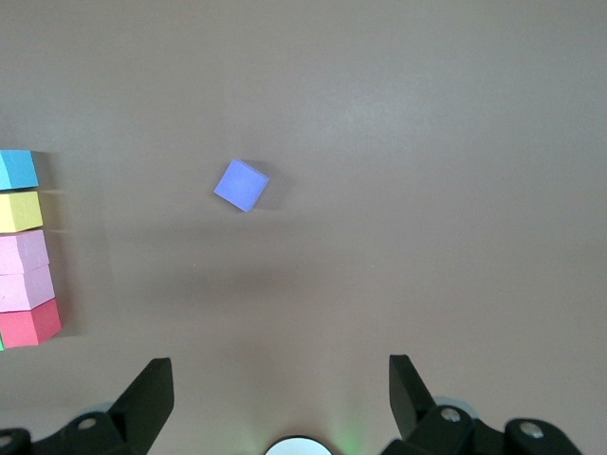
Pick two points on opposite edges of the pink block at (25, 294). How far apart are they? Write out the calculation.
Real span ≈ 5.9 cm
Edges: (21, 274), (28, 309)
Apparent span = √((28 − 21)² + (309 − 274)²) = 36 px
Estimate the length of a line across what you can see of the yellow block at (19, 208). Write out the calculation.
Real span ≈ 6.0 cm
Edges: (19, 193), (21, 231)
Apparent span = √((21 − 19)² + (231 − 193)²) = 38 px
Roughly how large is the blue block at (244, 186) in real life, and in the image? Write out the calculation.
Real span ≈ 6.3 cm
Edges: (224, 174), (259, 196)
Apparent span = √((259 − 224)² + (196 − 174)²) = 41 px
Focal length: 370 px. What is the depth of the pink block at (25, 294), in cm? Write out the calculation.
Depth = focal length × real span ÷ apparent span = 370 × 5.9 ÷ 36 = 60.6 cm
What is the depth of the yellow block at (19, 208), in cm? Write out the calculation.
Depth = focal length × real span ÷ apparent span = 370 × 6.0 ÷ 38 = 58.4 cm
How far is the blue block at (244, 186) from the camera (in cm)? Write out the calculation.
Depth = focal length × real span ÷ apparent span = 370 × 6.3 ÷ 41 = 56.9 cm
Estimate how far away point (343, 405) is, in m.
0.694
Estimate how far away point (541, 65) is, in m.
0.575
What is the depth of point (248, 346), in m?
0.674
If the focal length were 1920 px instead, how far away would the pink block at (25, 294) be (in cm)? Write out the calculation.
Depth = focal length × real span ÷ apparent span = 1920 × 5.9 ÷ 36 = 314.7 cm
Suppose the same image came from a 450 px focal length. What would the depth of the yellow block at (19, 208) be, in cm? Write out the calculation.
Depth = focal length × real span ÷ apparent span = 450 × 6.0 ÷ 38 = 71.1 cm
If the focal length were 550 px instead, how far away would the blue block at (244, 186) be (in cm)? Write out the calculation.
Depth = focal length × real span ÷ apparent span = 550 × 6.3 ÷ 41 = 84.5 cm
